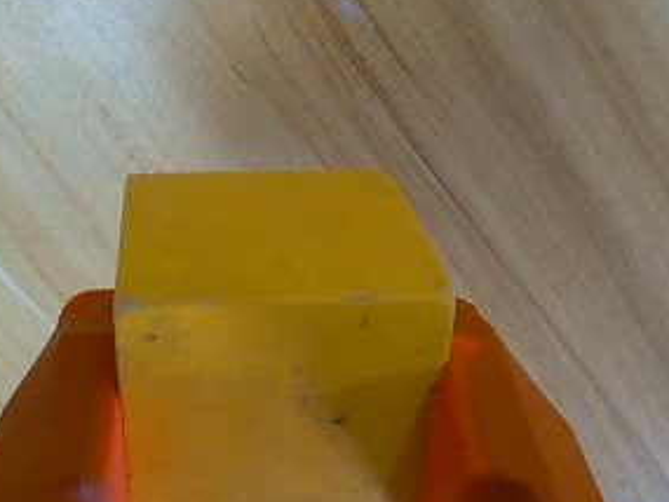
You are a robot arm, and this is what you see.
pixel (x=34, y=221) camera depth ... 8.1in
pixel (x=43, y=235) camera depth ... 8.2in
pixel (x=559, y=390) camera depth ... 9.4in
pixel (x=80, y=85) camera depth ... 7.6in
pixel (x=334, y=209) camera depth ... 5.1in
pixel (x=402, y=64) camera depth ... 7.7in
